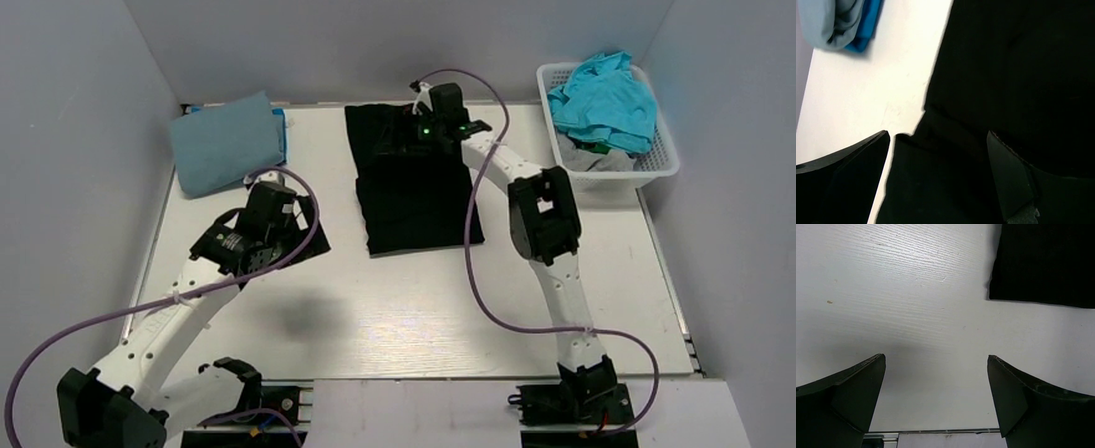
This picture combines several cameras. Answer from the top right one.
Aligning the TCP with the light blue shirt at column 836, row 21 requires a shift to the left.
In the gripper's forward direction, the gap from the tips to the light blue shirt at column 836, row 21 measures 21 centimeters.
